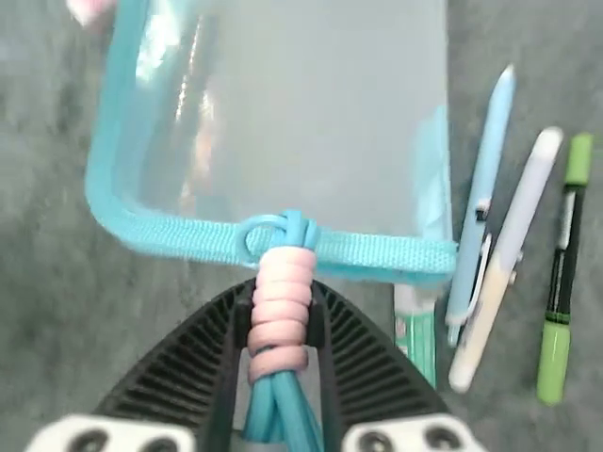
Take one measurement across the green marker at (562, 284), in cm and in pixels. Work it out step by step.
Real size ≈ 14.3 cm
Endpoints: (548, 404), (580, 135)
Apparent size = sqrt((580 - 548)^2 + (404 - 135)^2) = 271 px
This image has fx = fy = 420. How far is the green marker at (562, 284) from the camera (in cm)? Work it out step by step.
Depth = focal length * real size / apparent size = 420 * 14.3 / 271 = 22.2 cm
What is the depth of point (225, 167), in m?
0.216
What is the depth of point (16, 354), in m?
0.221
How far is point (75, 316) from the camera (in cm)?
22.3
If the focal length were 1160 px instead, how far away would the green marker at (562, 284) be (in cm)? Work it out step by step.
Depth = focal length * real size / apparent size = 1160 * 14.3 / 271 = 61.2 cm
